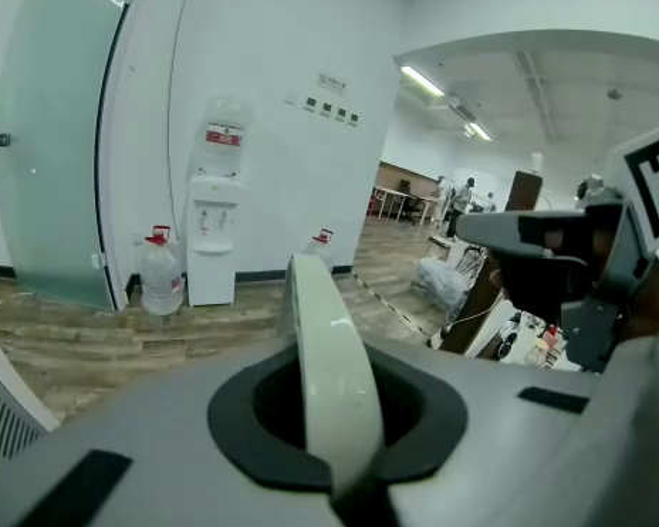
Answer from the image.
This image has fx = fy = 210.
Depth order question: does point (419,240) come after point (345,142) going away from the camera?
yes
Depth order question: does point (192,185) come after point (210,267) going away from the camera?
no
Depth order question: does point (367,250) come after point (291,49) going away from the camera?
yes
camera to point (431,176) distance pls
4.7 meters
